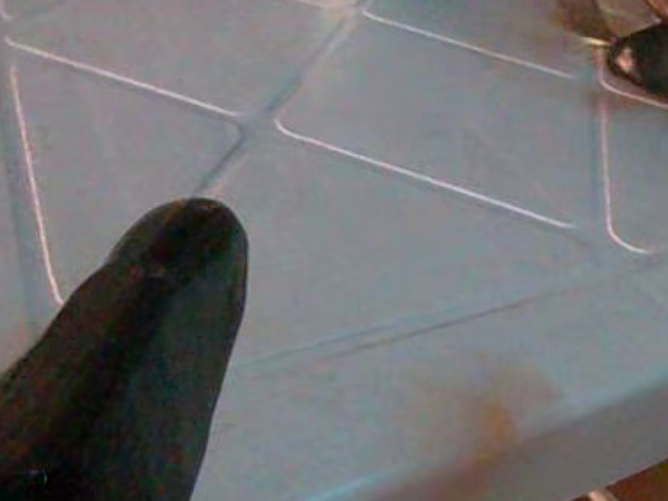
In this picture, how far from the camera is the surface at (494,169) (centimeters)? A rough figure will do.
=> roughly 22 cm
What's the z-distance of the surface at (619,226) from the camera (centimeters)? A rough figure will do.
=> roughly 20 cm
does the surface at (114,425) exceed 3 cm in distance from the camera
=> yes
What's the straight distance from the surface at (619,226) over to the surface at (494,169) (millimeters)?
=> roughly 42 mm
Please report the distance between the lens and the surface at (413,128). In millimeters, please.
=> roughly 234 mm
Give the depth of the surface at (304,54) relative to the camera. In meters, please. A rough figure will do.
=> roughly 0.27 m
